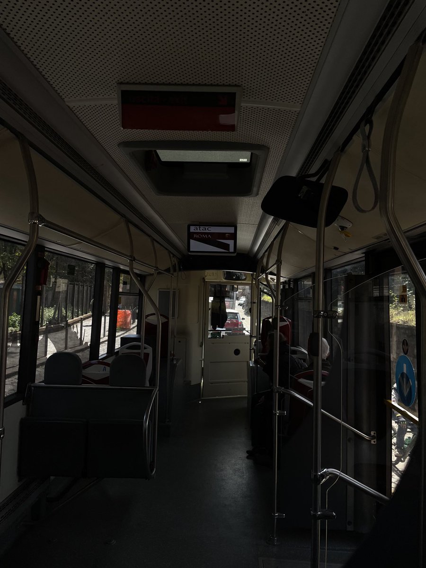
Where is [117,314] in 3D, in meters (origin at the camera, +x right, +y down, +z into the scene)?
(-1.63, 0.52, 6.68)

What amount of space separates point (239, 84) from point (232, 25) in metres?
0.30

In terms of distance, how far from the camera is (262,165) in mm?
2270

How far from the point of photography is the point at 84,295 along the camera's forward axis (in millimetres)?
5277

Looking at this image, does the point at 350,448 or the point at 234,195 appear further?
the point at 234,195

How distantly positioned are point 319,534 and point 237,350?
19.9 ft

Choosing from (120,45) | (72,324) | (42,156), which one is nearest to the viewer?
(120,45)

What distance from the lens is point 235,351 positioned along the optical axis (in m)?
7.77

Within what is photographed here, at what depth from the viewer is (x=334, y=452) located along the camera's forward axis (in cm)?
231

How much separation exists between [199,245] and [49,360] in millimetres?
1847

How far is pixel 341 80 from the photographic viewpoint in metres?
1.34

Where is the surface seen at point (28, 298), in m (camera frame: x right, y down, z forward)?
(-1.69, 0.13, 3.57)

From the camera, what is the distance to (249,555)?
2.89 metres

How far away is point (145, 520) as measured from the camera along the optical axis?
330 cm

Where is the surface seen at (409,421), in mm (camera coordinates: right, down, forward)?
(649, 457, 1291)

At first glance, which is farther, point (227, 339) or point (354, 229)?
point (227, 339)

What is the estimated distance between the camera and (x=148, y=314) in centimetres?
740

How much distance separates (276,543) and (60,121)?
127 inches

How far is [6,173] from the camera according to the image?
2.11 m

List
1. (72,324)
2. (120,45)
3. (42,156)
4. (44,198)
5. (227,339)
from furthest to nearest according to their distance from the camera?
1. (227,339)
2. (72,324)
3. (44,198)
4. (42,156)
5. (120,45)

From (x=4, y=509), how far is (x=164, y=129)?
314 centimetres

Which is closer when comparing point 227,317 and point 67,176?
point 67,176

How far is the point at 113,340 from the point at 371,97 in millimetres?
5953
